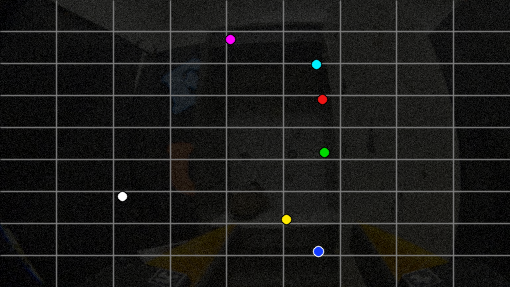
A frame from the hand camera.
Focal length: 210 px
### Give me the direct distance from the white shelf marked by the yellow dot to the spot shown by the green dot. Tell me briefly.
Somewhere around 33.9 centimeters.

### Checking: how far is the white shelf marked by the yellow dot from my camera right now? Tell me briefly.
54.1 centimeters or so.

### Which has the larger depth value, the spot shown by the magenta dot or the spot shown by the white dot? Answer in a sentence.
The spot shown by the white dot is deeper.

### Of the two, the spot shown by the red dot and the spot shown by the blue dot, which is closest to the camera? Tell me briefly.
Should be the spot shown by the blue dot.

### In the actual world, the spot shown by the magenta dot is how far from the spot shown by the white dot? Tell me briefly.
Around 103.6 centimeters.

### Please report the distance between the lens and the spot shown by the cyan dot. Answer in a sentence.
I'd say 72.6 centimeters.

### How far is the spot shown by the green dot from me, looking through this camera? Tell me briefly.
Roughly 75.3 centimeters from the viewpoint.

